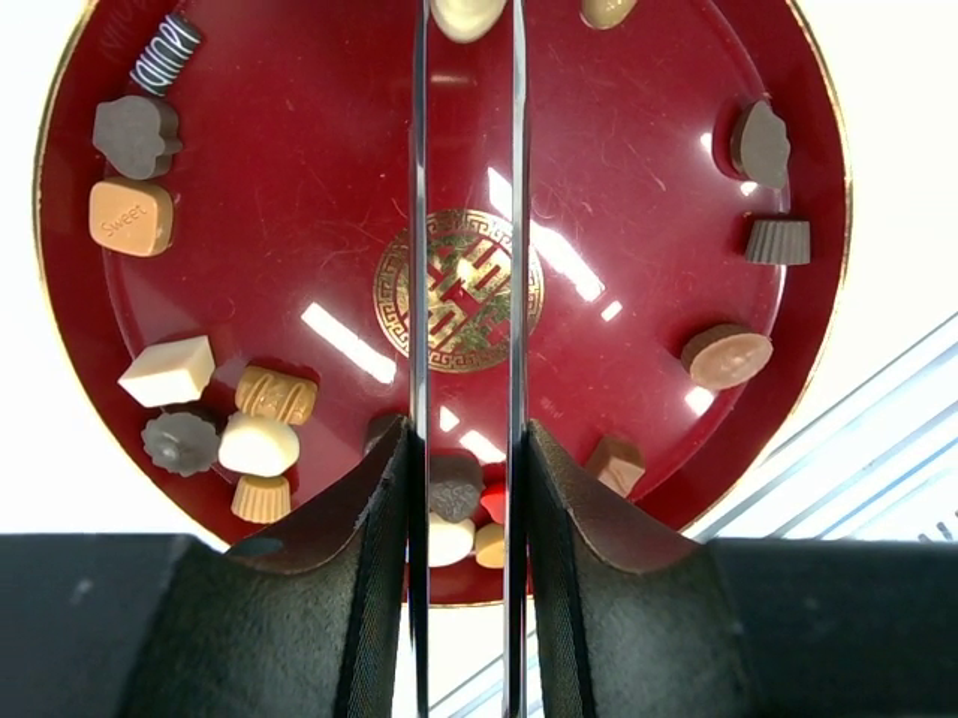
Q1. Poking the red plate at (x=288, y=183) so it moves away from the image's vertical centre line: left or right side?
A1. right

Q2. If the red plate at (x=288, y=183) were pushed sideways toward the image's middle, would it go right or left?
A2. right

